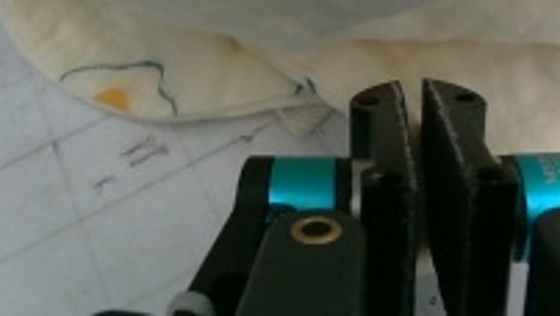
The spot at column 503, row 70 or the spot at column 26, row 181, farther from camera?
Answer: The spot at column 26, row 181, it's more distant.
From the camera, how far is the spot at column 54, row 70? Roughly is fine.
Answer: Approximately 136 millimetres.
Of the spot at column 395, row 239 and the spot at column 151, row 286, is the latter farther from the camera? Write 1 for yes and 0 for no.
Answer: 1
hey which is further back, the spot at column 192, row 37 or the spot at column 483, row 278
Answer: I'd go with the spot at column 192, row 37.
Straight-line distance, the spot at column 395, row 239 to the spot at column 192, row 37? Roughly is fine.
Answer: About 70 millimetres.
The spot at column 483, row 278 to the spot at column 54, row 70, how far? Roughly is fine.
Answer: Around 102 millimetres.
